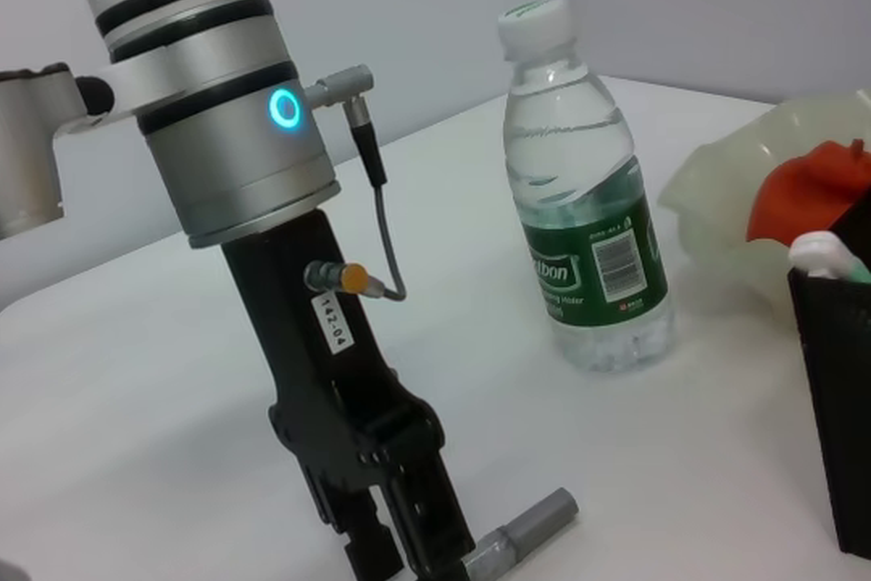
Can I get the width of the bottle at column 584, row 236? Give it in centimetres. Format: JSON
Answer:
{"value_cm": 5.9}
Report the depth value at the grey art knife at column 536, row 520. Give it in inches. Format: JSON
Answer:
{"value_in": 15.0}
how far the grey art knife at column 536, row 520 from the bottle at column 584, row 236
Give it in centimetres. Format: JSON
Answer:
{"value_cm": 13.2}
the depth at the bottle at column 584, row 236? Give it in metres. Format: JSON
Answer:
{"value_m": 0.447}
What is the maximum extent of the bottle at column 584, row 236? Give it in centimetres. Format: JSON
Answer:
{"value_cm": 18.0}
